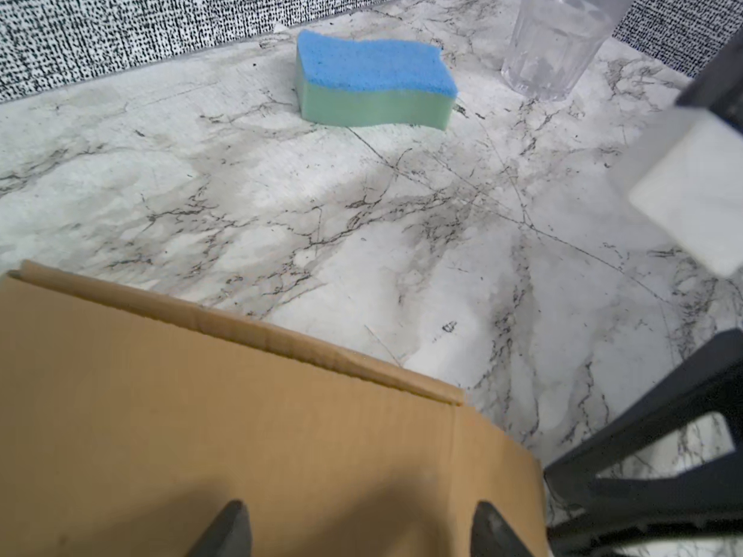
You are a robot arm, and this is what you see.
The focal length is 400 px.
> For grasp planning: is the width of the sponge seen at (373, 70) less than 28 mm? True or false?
False
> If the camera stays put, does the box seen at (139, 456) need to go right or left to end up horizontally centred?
Right
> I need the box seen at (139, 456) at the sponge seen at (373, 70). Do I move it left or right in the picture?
Right
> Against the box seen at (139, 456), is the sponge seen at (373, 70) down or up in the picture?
Up
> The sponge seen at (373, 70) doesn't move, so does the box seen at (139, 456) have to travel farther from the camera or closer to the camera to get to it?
Farther
